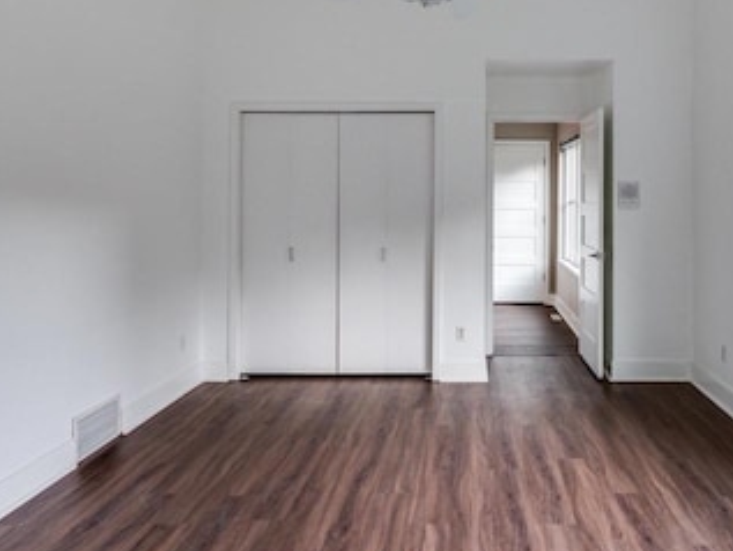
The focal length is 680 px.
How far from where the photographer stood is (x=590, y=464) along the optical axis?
3.49 meters

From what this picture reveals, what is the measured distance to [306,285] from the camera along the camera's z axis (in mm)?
5171

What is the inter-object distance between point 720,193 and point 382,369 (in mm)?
2685

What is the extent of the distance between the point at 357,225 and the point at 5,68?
2.48 m

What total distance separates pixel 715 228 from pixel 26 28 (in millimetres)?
4043

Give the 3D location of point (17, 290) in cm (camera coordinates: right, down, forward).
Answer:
(-151, 4, 334)

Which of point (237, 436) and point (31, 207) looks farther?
point (237, 436)

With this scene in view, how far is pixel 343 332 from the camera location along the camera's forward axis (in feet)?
17.1

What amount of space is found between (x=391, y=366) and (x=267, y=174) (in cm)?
168

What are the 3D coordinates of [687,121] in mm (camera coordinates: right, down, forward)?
(2301, -1095, 4504)

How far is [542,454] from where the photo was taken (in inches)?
144

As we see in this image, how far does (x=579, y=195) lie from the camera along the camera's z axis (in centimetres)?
578

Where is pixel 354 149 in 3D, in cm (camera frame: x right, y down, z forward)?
(-6, -94, 499)

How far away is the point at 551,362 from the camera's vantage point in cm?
552

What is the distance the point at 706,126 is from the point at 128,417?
405cm

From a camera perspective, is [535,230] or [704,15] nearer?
[704,15]

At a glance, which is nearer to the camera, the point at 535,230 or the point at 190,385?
the point at 190,385

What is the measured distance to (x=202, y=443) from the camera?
4.08 metres

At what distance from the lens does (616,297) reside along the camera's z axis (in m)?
4.75

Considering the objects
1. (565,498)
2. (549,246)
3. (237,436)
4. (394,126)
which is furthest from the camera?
(549,246)

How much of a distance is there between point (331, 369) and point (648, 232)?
8.26 feet

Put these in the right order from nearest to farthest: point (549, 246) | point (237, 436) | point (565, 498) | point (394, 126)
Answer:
point (565, 498)
point (237, 436)
point (394, 126)
point (549, 246)

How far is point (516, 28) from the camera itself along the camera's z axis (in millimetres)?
4610
